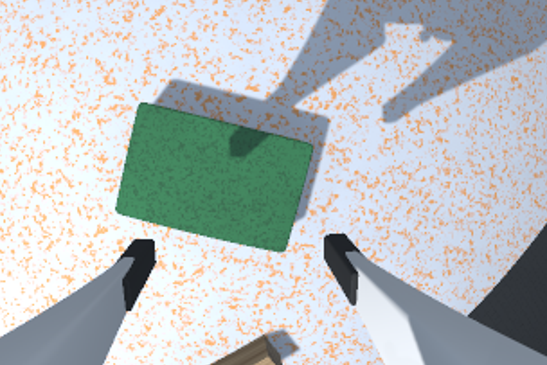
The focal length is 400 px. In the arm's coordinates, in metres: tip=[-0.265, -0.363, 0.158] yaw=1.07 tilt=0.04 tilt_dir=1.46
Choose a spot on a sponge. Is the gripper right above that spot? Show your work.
Sponge: at (213, 178)
Spot straight below the gripper: (232, 202)
Error right in the picture ≈ -0.010 m
Error up in the picture ≈ 0.014 m
Picture right, in the arm's axes = (cos(yaw), sin(yaw)) = (cos(1.07), sin(1.07)) = (0.480, 0.877)
Picture up, in the arm's axes = (-sin(yaw), cos(yaw)) = (-0.877, 0.480)
Move = error right * picture right + error up * picture up = -0.010 * (0.480, 0.877) + 0.014 * (-0.877, 0.480) = (-0.017, -0.002) m
Goal = tip + move = (-0.265, -0.363) + (-0.017, -0.002) = (-0.282, -0.365) m
Length of the move = sqrt((-0.017)^2 + (-0.002)^2) = 0.017 m
Lined up (within 0.02 m)? 0.017 < 0.02, so yes
